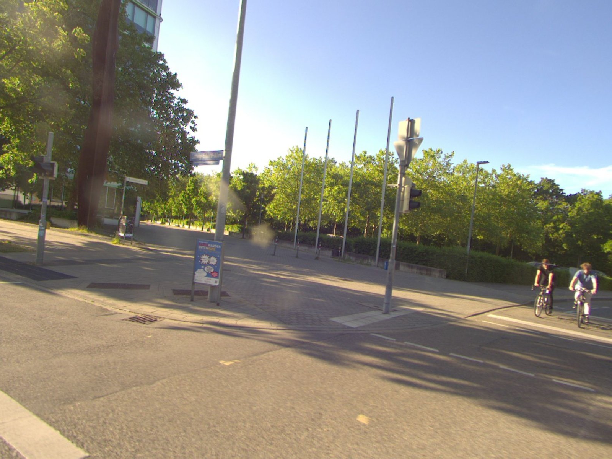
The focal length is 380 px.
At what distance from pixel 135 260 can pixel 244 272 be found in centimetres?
383

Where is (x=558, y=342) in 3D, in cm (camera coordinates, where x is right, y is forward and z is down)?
(555, 823, 240)

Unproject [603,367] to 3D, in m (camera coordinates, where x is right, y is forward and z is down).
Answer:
(5.29, 6.65, 2.36)

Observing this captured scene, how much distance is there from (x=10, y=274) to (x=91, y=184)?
14548 millimetres

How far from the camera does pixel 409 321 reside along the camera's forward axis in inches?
334

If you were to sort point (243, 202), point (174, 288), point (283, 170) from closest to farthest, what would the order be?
point (174, 288), point (243, 202), point (283, 170)

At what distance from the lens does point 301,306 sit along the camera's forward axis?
8519mm

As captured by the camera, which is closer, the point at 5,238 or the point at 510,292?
the point at 5,238

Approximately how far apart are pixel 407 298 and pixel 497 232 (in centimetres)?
3687

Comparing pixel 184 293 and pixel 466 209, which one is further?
pixel 466 209

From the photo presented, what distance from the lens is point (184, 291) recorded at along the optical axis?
8680mm

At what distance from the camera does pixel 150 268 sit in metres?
11.8

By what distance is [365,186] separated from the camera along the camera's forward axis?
37252mm

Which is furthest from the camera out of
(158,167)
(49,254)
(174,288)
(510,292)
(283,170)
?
(283,170)

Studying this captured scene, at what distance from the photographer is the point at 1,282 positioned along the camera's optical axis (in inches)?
311

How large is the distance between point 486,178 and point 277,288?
4169 cm

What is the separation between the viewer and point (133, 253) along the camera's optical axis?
1546cm

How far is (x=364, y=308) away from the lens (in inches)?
372

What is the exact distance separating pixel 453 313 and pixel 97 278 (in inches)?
367

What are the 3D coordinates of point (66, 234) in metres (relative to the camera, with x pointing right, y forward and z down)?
(-12.79, 20.12, 0.25)

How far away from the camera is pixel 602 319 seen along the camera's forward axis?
13.2 m

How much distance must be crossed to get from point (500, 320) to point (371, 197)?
3054cm
